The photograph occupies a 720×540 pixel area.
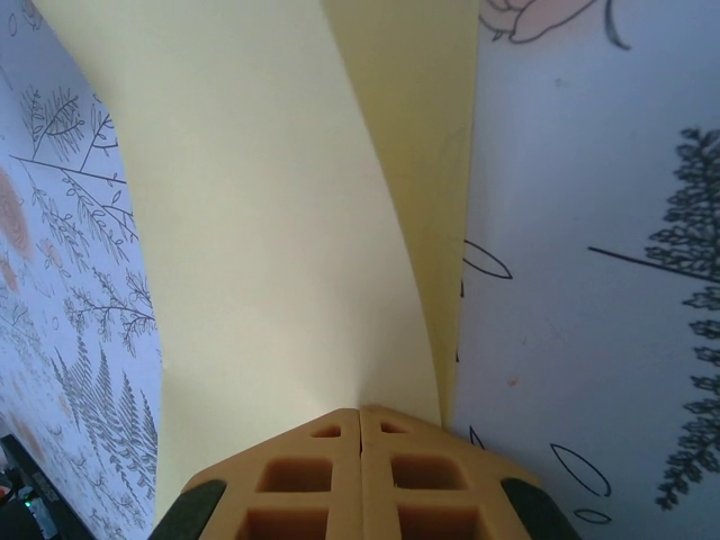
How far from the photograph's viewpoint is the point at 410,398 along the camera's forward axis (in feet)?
0.268

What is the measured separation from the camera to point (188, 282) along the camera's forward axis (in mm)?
117

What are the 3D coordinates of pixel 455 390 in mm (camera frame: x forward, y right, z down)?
(76, 16, 21)

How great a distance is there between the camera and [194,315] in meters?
0.120

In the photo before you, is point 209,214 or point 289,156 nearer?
point 289,156

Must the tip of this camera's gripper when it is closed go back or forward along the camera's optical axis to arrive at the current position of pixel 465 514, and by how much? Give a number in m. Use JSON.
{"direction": "back", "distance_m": 0.034}

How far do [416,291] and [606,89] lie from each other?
38 millimetres

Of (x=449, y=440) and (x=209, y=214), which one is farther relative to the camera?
(x=209, y=214)

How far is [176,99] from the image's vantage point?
0.093m

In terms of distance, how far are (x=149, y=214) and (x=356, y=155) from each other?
73mm

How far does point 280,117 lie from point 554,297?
53mm

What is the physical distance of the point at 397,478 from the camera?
0.239 ft

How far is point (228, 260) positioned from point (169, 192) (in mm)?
24

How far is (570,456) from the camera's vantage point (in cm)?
6.6

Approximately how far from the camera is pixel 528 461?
0.071 m

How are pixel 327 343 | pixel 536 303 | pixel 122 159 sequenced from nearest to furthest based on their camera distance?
pixel 536 303, pixel 327 343, pixel 122 159

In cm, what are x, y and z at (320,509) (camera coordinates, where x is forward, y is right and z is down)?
(5.8, -0.5, 3.2)

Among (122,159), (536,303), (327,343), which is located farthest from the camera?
(122,159)

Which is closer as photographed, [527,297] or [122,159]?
[527,297]

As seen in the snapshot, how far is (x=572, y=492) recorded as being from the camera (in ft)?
0.224

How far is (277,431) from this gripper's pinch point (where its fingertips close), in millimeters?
31

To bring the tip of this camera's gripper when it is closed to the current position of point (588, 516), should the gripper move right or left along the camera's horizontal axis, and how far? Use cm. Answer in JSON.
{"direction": "right", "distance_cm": 3.5}

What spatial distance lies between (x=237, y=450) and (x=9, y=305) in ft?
0.709

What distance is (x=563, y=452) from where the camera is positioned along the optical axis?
67 millimetres

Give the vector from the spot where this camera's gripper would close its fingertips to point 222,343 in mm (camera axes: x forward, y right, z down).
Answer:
(22, -37, -15)

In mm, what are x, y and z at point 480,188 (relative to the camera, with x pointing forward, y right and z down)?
(61, 17, -11)

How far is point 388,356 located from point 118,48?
92mm
